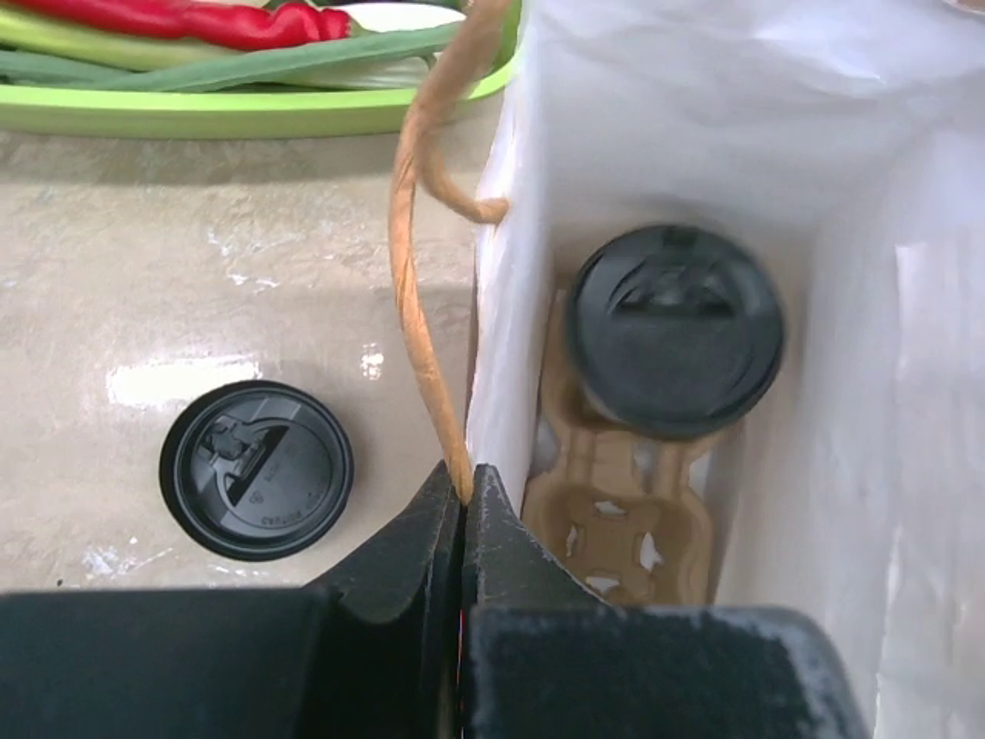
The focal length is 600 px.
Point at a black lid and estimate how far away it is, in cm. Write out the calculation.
Pixel: (254, 454)
Opposite edges: (160, 470), (353, 470)
Apparent size = 353 − 160 = 193 px
Physical size ≈ 9.5 cm
Depth = focal length × physical size / apparent size = 600 × 9.5 / 193 = 29.5 cm
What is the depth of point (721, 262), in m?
0.223
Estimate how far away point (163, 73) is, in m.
0.272
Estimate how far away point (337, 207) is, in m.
0.368
